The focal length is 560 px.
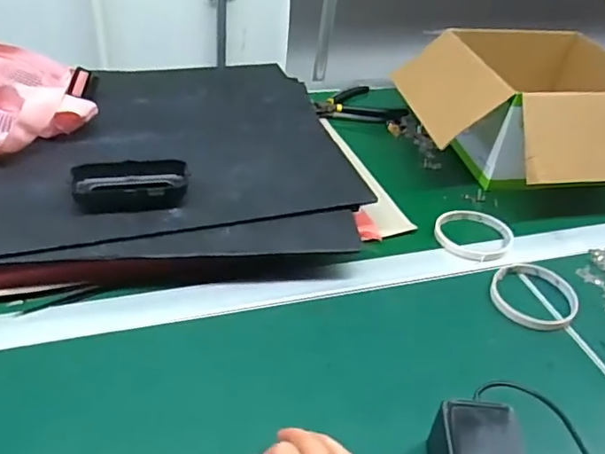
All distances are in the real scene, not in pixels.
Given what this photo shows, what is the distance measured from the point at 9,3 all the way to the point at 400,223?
38.30 inches

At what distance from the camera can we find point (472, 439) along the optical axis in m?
0.37

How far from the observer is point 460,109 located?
650 millimetres

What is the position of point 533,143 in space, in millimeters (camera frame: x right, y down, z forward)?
(261, -95, 633)

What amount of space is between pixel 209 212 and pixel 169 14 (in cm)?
65.7

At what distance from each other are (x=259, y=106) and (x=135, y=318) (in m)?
0.36

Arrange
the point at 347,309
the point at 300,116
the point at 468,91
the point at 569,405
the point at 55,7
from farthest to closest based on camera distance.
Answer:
the point at 55,7 > the point at 300,116 > the point at 468,91 > the point at 347,309 > the point at 569,405

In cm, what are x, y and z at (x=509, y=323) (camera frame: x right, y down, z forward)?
(19.7, 9.2, 53.4)

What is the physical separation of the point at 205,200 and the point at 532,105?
377 millimetres

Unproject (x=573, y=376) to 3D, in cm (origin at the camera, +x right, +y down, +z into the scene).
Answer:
(23.6, 13.0, 48.7)

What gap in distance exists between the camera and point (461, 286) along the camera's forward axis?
55.7 centimetres

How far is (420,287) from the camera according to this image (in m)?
0.55

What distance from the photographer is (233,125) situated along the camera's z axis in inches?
28.11

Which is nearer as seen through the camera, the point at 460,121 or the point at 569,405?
the point at 569,405

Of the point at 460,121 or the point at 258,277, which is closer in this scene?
the point at 258,277

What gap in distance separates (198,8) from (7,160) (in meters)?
0.62

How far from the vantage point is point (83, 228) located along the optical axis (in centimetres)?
52.4

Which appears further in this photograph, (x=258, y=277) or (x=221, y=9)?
(x=221, y=9)

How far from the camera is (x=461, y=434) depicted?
0.38 metres

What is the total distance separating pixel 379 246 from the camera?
0.60m

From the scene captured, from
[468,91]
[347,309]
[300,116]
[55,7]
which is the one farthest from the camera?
[55,7]

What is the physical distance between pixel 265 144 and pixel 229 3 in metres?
0.52

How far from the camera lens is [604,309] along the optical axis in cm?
55.6
